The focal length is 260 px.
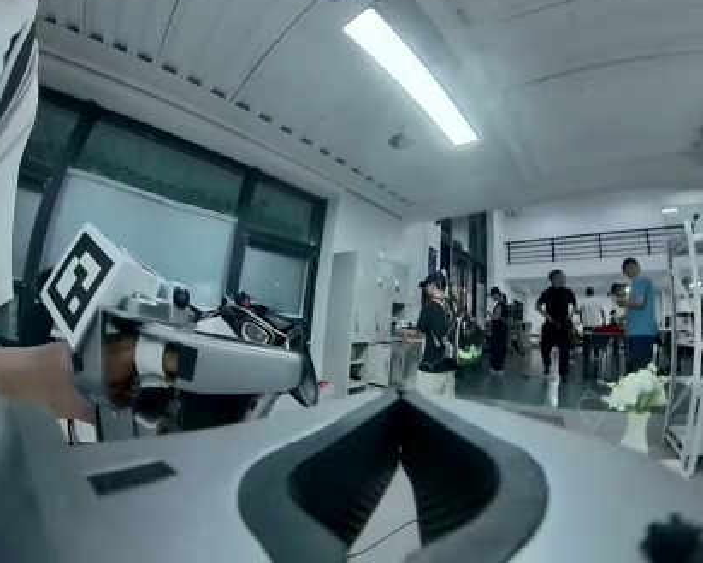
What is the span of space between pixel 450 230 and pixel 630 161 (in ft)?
9.908

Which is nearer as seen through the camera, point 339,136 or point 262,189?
point 339,136

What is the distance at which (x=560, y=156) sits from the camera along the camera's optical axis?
1.892m

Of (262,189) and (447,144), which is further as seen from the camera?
(262,189)

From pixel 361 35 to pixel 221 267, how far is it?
2.280 metres

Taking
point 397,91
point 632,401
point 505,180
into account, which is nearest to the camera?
point 632,401

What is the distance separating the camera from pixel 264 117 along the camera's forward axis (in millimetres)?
2166

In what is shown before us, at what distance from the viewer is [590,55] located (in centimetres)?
84.5

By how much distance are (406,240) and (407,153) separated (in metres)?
1.528

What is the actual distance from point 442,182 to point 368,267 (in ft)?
4.843

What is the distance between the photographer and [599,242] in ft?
11.187

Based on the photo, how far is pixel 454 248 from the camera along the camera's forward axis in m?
4.355

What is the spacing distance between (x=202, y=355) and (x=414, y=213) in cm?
371.9

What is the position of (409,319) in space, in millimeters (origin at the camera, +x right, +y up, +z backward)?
(700, -469, -3081)

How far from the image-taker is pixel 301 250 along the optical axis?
296.3 cm

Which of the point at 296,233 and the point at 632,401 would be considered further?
the point at 296,233

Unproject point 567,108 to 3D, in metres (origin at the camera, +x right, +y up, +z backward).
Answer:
(1.662, 1.397, -1.336)

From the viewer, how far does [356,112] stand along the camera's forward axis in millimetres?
1982

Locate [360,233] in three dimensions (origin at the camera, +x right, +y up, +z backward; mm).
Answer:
(97, 591, -3165)

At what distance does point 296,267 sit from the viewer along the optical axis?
2.996m

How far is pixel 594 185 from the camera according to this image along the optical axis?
185.1 cm

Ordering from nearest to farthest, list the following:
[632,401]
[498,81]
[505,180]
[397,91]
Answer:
[632,401] → [498,81] → [397,91] → [505,180]

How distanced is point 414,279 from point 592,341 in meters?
3.239
